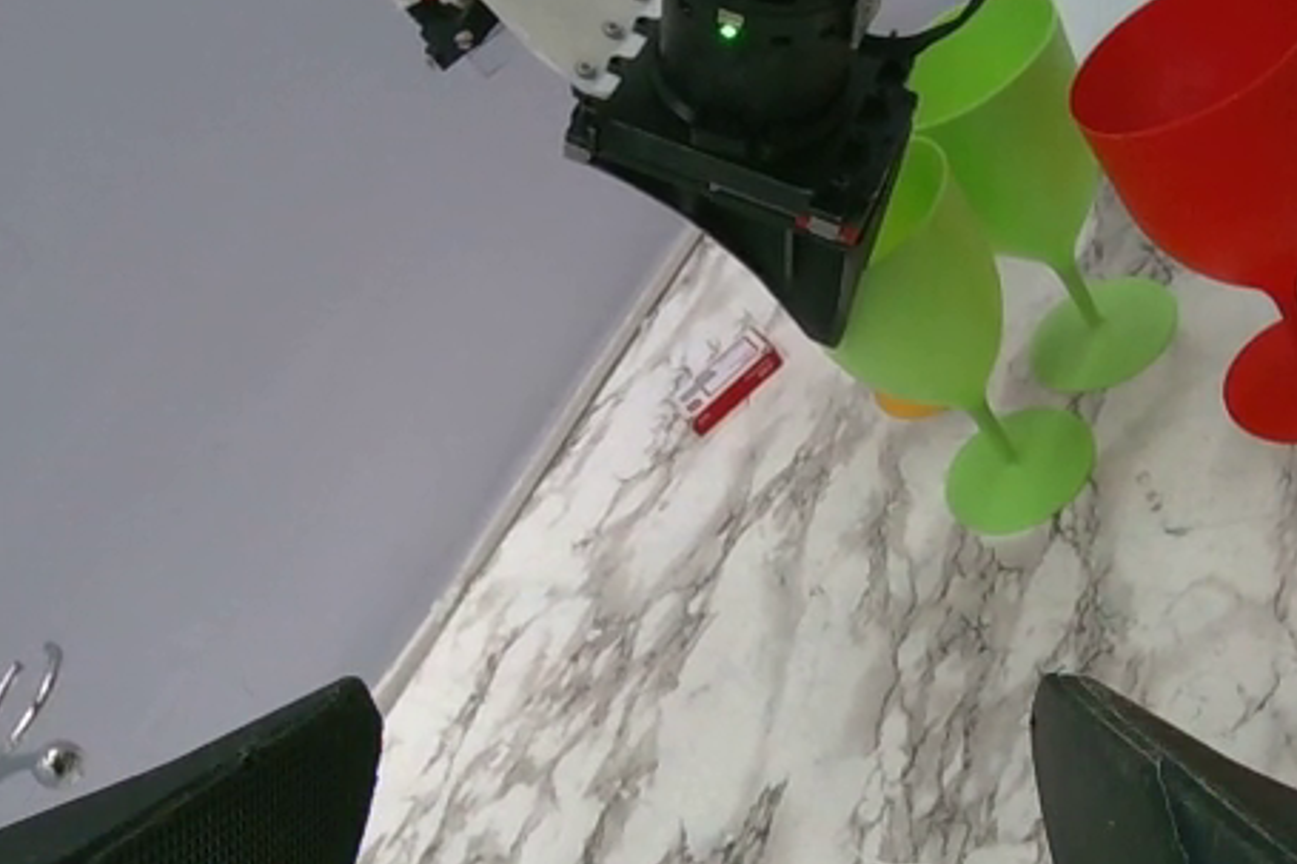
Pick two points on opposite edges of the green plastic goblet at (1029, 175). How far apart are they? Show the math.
Physical size: about 17.6 cm
Edges: (967, 23), (1114, 384)
Size in the image = sqrt((1114 - 967)^2 + (384 - 23)^2) = 390 px
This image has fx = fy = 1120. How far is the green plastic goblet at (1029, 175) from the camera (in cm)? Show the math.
Depth = focal length * physical size / size in the image = 1120 * 17.6 / 390 = 50.5 cm
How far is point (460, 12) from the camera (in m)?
0.345
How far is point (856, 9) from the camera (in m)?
0.302
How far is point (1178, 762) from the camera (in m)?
0.107
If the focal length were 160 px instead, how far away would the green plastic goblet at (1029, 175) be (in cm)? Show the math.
Depth = focal length * physical size / size in the image = 160 * 17.6 / 390 = 7.2 cm
